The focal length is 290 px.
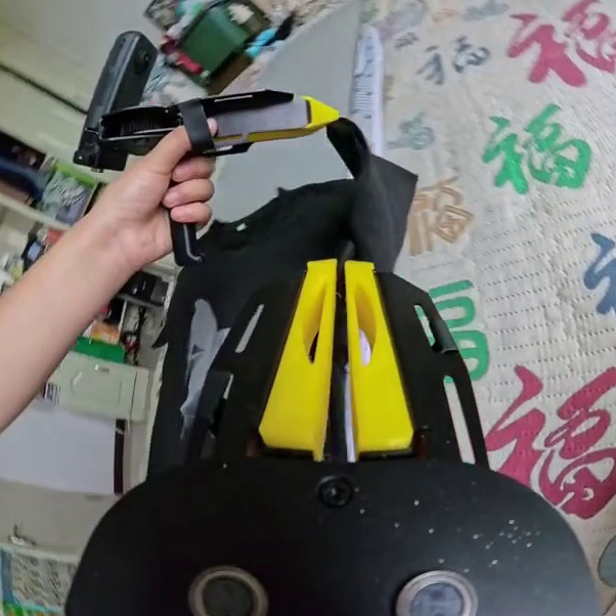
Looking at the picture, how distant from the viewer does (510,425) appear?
19.4 cm

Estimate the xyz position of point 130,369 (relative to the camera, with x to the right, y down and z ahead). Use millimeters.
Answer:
(-1446, 526, 2132)

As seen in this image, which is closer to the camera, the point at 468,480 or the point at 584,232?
the point at 468,480

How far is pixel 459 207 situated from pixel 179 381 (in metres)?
0.596

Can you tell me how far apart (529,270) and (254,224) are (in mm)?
449

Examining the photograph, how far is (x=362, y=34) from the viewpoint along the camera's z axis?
0.508 metres

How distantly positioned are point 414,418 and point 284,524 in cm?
3.7

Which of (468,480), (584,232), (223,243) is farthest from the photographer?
(223,243)

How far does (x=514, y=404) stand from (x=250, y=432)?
0.229m

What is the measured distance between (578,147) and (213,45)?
6.448 ft

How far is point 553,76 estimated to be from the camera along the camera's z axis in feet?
0.626

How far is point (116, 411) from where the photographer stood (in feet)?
6.615

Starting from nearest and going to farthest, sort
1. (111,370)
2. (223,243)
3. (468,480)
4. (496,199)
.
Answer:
(468,480), (496,199), (223,243), (111,370)

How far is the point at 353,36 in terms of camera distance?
53.0 centimetres

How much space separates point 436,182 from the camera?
292mm

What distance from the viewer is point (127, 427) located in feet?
8.146

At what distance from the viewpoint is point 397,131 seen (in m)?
0.355

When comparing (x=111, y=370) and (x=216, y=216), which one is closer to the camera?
(x=216, y=216)

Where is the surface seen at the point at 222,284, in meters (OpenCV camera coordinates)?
(-0.164, -0.042, 0.542)

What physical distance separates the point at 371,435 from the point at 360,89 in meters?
0.573

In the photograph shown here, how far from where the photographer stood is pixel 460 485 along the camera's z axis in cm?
4.6

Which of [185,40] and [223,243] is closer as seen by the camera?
[223,243]

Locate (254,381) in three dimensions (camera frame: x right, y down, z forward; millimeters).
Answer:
(-15, 19, 76)
